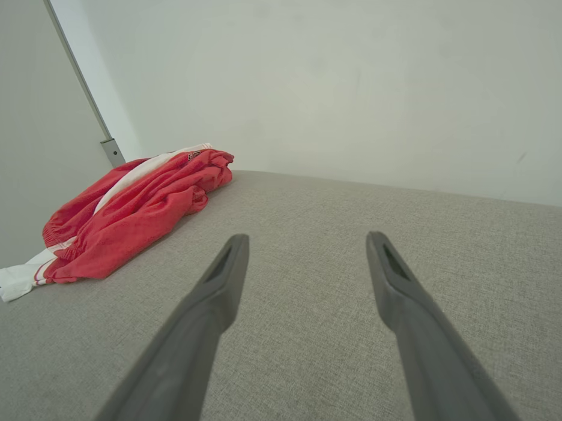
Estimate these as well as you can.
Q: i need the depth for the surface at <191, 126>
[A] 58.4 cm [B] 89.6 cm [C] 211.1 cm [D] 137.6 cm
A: [B] 89.6 cm
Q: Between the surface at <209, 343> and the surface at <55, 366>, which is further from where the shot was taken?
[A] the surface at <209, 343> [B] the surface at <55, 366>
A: [B] the surface at <55, 366>
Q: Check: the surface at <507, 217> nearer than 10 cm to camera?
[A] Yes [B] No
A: [B] No
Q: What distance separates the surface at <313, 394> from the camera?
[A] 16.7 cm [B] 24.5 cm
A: [A] 16.7 cm
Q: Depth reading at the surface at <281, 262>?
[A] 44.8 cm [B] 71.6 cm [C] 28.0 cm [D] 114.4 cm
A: [C] 28.0 cm
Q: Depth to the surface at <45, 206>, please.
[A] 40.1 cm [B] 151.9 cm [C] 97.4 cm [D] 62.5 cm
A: [C] 97.4 cm
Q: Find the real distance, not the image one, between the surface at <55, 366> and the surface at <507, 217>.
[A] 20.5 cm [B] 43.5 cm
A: [B] 43.5 cm
